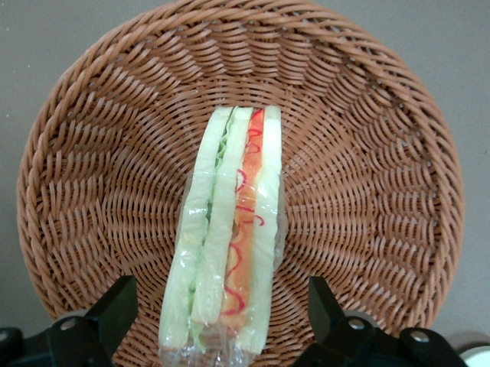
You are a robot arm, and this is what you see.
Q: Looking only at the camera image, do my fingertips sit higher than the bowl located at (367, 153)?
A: No.
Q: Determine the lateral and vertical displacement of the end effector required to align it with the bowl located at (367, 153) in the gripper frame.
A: Right: 10.4 cm, up: 6.7 cm.
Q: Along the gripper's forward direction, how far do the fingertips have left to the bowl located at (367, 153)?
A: 7.2 cm.
